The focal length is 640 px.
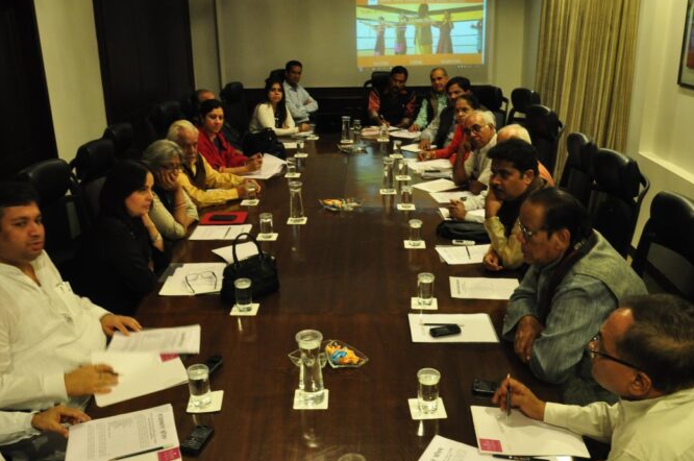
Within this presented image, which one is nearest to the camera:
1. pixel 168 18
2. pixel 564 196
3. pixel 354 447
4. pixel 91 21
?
pixel 354 447

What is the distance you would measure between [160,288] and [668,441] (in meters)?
1.91

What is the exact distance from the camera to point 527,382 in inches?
74.9

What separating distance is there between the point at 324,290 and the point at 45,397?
3.42 feet

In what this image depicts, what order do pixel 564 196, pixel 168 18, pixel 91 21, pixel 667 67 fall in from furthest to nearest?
pixel 168 18 > pixel 91 21 > pixel 667 67 > pixel 564 196

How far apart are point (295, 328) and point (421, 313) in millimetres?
462

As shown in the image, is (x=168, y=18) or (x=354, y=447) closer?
(x=354, y=447)

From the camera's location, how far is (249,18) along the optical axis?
789cm

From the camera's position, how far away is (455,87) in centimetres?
547

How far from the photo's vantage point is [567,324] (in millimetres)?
1898

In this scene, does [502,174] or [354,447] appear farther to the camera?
[502,174]

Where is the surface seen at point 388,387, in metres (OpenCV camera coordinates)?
(0.12, 0.46, 1.86)

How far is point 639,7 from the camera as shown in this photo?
5.06 m

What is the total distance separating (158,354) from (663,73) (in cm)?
434

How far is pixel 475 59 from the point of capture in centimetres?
798

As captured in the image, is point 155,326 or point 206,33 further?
point 206,33

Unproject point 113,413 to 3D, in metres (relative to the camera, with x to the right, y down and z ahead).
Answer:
(-0.66, 0.52, 1.81)

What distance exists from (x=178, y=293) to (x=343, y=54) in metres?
6.05

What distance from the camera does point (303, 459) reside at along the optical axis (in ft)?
5.20

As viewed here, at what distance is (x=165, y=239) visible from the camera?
3252 mm

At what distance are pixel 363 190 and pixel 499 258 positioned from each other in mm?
1420

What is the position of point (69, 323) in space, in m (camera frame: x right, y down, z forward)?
(-0.98, 0.33, 2.25)

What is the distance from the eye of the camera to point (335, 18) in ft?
25.8
